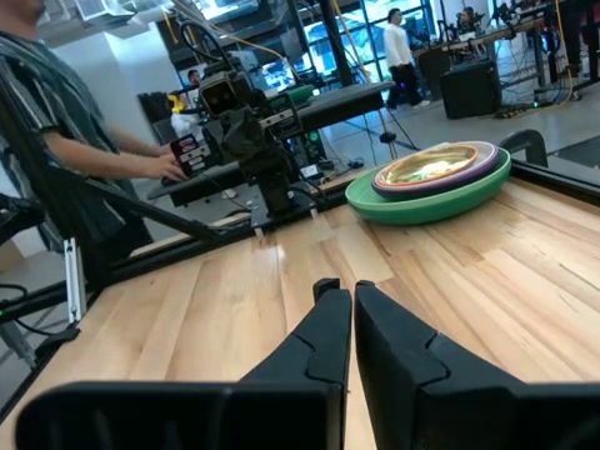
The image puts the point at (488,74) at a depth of 14 ft.
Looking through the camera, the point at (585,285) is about 1 ft away.
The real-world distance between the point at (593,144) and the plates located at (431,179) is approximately 10 ft.
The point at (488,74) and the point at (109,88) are 16 ft apart.
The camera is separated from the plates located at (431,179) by 2 ft.
